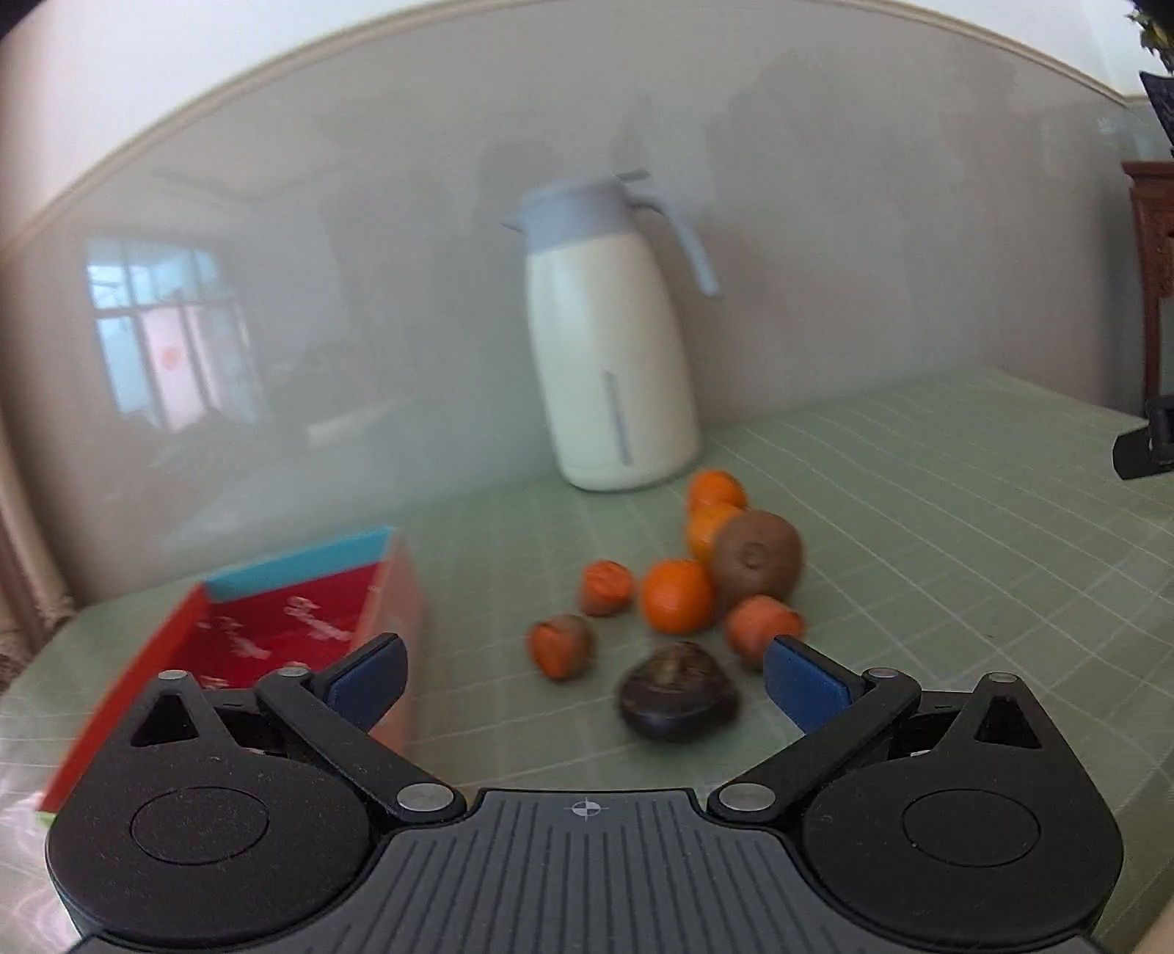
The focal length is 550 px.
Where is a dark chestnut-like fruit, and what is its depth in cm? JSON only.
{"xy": [677, 692], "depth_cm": 19.6}
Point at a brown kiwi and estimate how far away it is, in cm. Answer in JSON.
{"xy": [756, 555], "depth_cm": 23.8}
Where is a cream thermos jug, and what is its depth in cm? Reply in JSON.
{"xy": [613, 353], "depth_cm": 42.0}
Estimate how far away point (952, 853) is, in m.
0.04
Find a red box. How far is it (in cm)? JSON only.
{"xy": [243, 632], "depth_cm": 34.0}
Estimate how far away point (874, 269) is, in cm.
54.3
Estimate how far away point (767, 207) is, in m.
0.51
